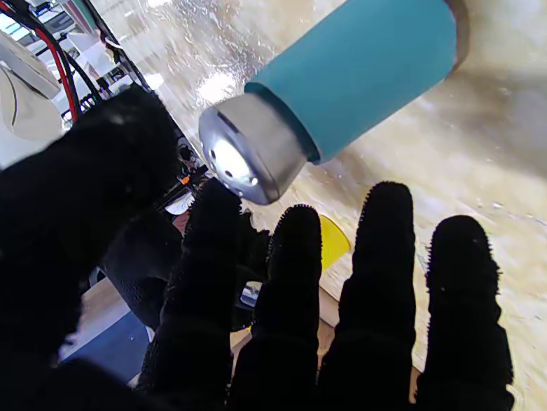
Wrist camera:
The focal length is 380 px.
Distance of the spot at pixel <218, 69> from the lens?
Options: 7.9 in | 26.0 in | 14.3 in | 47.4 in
14.3 in
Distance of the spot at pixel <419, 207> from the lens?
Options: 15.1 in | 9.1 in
9.1 in
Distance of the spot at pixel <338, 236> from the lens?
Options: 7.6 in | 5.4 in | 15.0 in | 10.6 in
15.0 in
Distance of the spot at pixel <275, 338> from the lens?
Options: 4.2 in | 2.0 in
4.2 in
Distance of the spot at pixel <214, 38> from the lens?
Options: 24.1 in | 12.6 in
12.6 in
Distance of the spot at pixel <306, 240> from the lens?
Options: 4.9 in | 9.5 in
4.9 in
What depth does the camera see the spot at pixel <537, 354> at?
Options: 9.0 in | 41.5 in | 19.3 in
9.0 in
